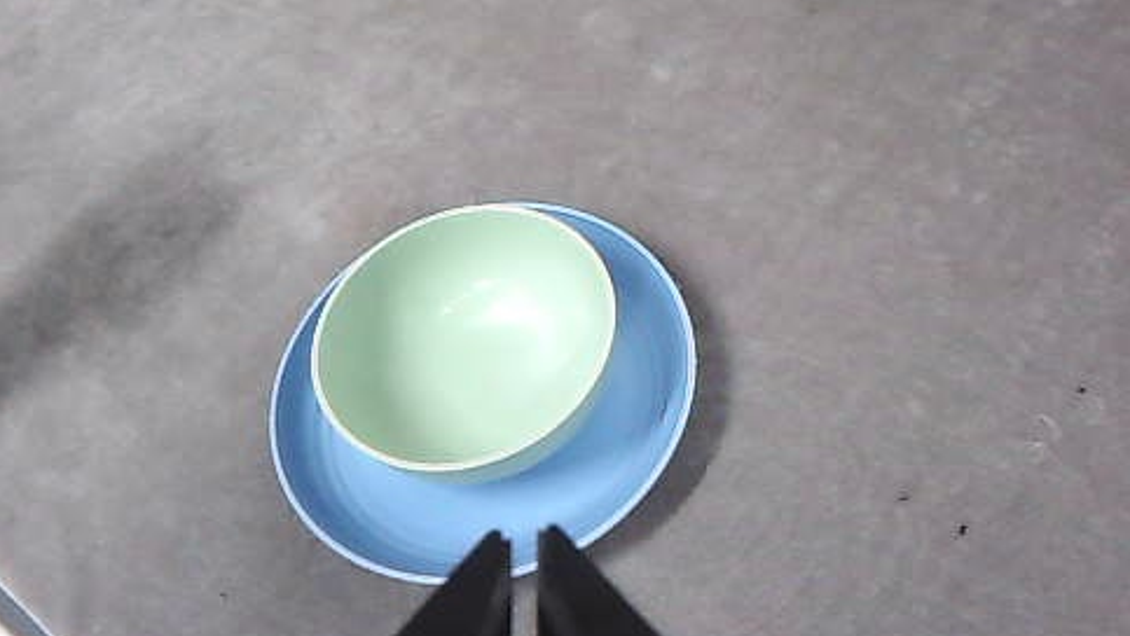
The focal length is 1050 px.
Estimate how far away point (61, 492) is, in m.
0.523
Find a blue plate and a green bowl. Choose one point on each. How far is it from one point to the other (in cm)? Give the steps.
Blue plate: at (403, 524), depth ≈ 46.4 cm
Green bowl: at (462, 340), depth ≈ 50.2 cm
Offset across the image ≈ 8.4 cm
Depth offset = 50.2 - 46.4 = 3.8 cm
Total distance = √(offset across the image² + depth offset²) = √(8.4² + 3.8²) = 9.2 cm
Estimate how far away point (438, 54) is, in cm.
63.9
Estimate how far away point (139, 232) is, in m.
0.612
